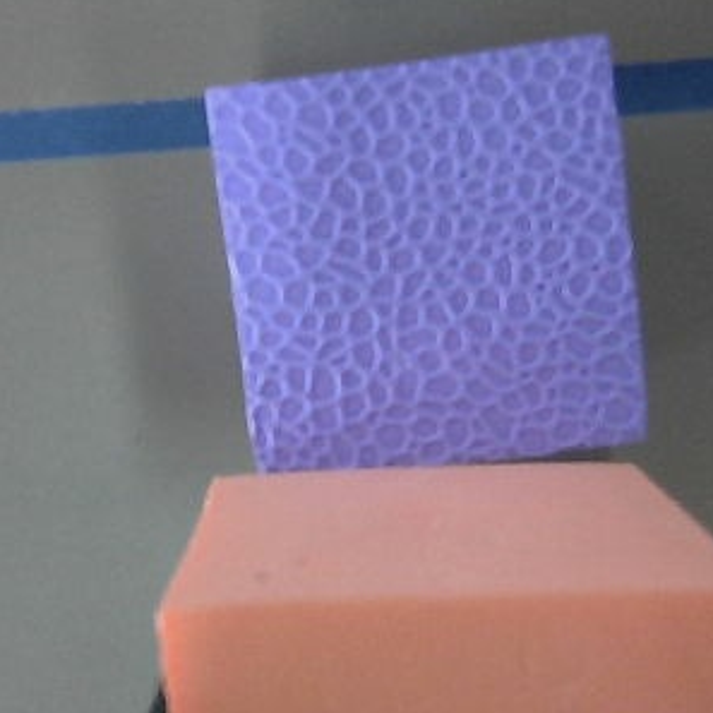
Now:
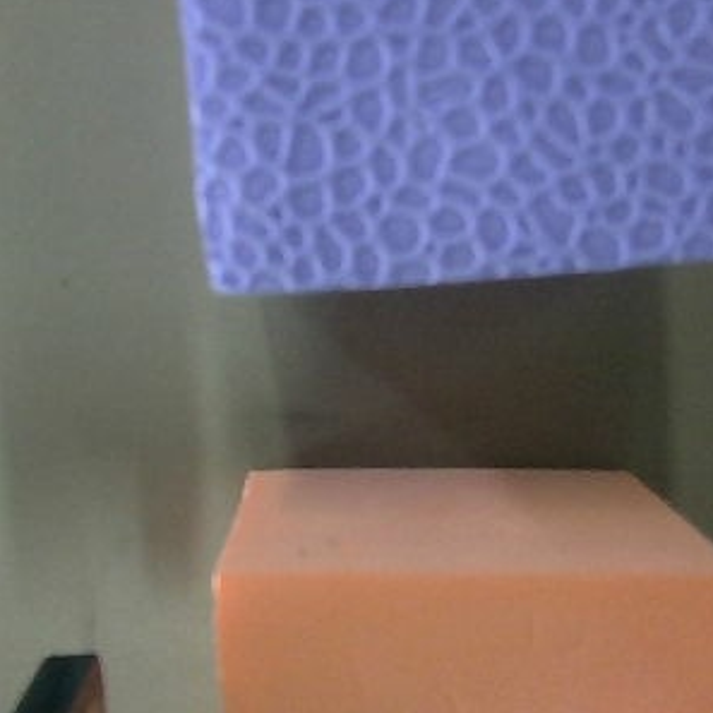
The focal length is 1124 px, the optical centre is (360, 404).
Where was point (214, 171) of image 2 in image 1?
[259, 400]
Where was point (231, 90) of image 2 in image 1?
[269, 346]
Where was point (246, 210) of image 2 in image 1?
[282, 425]
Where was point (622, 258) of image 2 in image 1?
[549, 447]
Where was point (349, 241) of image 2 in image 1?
[356, 443]
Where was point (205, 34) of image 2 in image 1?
[250, 310]
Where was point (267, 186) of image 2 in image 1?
[296, 409]
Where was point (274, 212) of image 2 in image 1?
[302, 426]
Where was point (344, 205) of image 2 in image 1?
[351, 419]
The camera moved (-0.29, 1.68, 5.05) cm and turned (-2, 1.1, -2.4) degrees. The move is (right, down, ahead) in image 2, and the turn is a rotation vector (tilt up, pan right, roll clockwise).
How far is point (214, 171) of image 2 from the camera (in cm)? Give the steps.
Match in image 1: (259, 400)
Lens distortion: small
With the camera's turn undone = (259, 400) rotated by (2, -1.1, 2.4) degrees = (238, 356)
Shift in y = 356 − 171 = 185 px
Pixels from centre = 356 − 404 = -48 px
Depth = (focal length × move down − pixels from centre × move ahead) / shift = (1124 × 1.68 − (-48) × 5.05) / 185 = (1888.32 − (-242.4)) / 185 = 2130.72 / 185 = 11.5 cm
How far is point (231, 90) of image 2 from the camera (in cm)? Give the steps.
Match in image 1: (269, 346)
Lens distortion: small
With the camera's turn undone = (269, 346) rotated by (2, -1.1, 2.4) degrees = (250, 302)
Shift in y = 302 − 90 = 212 px
Pixels from centre = 302 − 404 = -102 px
Depth = (focal length × move down − pixels from centre × move ahead) / shift = (1124 × 1.68 − (-102) × 5.05) / 212 = (1888.32 − (-515.1)) / 212 = 2403.42 / 212 = 11.3 cm
